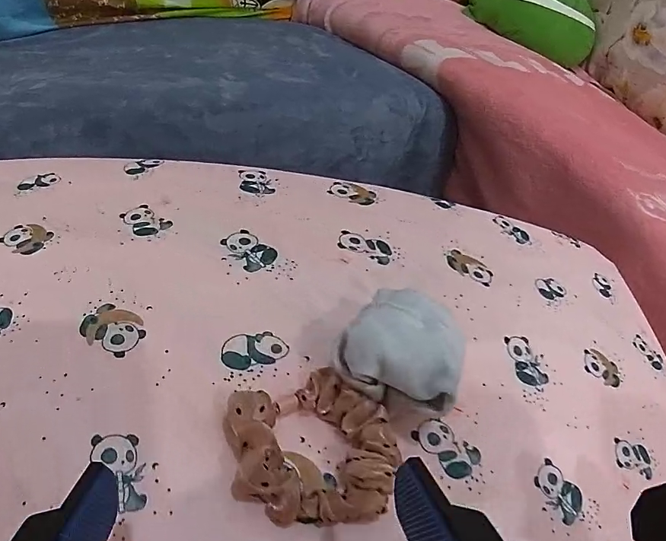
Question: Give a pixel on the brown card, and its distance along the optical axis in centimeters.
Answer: This photo doesn't show any brown card.

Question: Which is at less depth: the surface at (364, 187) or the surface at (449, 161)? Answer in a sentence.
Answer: Looking at the surface at (364, 187) and the surface at (449, 161), the camera sits closer to the surface at (364, 187).

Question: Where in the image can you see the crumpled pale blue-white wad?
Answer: (403, 352)

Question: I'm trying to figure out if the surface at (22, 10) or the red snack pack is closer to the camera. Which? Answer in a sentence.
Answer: I can't find the red snack pack in this picture.

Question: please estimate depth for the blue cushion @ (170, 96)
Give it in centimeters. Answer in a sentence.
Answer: The blue cushion @ (170, 96) lies at roughly 44.0 cm from the camera.

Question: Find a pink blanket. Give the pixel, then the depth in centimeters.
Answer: (626, 211), 43.0 cm

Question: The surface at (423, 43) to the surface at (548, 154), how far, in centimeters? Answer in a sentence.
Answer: Taking depth into account, the surface at (423, 43) and the surface at (548, 154) are 28.1 cm apart.

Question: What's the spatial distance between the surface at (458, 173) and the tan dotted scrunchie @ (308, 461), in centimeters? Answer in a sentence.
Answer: The real-world distance between the surface at (458, 173) and the tan dotted scrunchie @ (308, 461) is approximately 57.0 cm.

